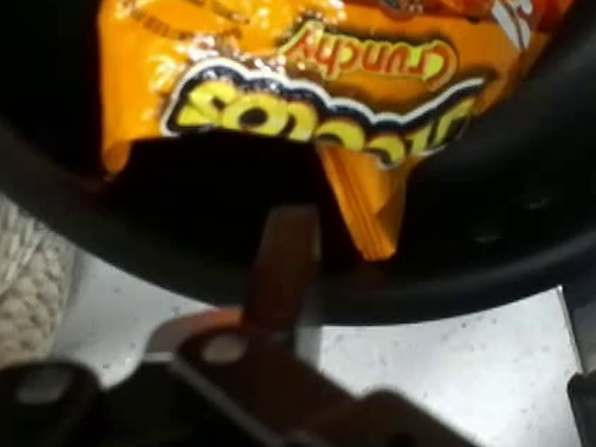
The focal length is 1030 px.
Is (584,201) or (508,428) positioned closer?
(584,201)

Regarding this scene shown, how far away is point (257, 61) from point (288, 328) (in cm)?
8.1

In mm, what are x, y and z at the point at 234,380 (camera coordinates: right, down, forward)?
(-6, 16, 110)

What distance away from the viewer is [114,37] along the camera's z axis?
0.201 meters

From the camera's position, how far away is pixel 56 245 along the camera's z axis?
243mm

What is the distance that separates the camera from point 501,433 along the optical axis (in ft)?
1.211

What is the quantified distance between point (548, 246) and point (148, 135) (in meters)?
0.113

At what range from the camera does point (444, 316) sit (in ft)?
0.813

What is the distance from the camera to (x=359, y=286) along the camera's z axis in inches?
9.35

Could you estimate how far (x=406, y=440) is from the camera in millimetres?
93

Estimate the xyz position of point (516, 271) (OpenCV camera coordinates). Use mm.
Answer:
(54, 12, 253)

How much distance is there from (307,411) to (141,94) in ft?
0.355

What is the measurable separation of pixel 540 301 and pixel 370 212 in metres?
0.143

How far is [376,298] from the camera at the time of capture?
0.780 ft

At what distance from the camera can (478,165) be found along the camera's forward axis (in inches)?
11.14

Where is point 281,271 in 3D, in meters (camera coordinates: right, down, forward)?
(-0.002, 0.006, 0.137)

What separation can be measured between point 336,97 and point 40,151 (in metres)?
0.056

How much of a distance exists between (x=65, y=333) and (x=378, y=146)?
0.121 m

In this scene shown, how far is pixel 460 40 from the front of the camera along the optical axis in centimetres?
20.0
